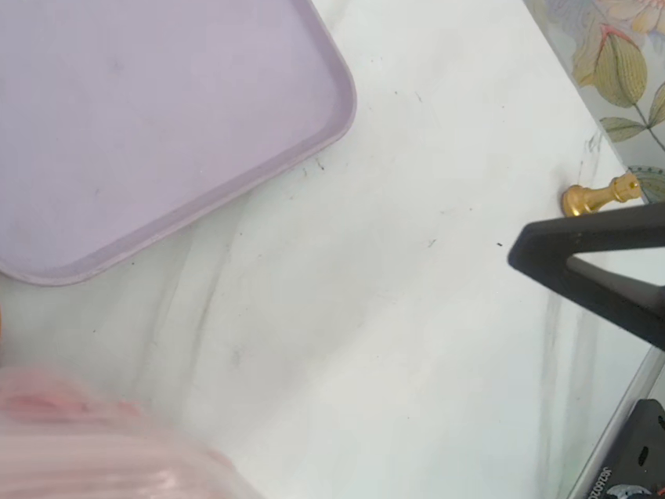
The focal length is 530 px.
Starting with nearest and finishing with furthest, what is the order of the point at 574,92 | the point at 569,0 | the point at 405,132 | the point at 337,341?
1. the point at 337,341
2. the point at 405,132
3. the point at 574,92
4. the point at 569,0

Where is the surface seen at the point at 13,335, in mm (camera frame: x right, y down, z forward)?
(-132, 33, 203)

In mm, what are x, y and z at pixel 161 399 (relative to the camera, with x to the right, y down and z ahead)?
(-78, 63, 229)

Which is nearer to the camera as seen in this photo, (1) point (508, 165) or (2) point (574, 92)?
(1) point (508, 165)

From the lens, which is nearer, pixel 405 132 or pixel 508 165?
pixel 405 132

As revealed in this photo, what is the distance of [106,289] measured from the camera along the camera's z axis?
228 mm

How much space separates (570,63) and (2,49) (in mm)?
497

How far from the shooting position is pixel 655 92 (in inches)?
20.15

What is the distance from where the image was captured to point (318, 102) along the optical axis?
0.313 meters

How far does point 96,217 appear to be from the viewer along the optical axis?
23.0cm

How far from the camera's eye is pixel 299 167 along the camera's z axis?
0.987ft

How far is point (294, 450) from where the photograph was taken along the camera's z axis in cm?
25.8

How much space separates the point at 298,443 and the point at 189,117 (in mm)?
164

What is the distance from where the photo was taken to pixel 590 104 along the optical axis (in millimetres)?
549

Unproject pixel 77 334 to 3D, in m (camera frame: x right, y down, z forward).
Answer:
(-0.111, 0.035, 0.217)

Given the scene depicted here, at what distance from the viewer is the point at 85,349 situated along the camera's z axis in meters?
0.217

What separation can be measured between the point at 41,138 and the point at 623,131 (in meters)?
0.520

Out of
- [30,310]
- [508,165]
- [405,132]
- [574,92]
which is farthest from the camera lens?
[574,92]

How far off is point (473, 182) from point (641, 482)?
0.720 feet

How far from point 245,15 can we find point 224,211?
0.111 meters

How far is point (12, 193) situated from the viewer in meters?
0.213

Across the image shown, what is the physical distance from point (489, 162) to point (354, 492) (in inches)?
9.16

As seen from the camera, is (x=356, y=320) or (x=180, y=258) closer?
(x=180, y=258)
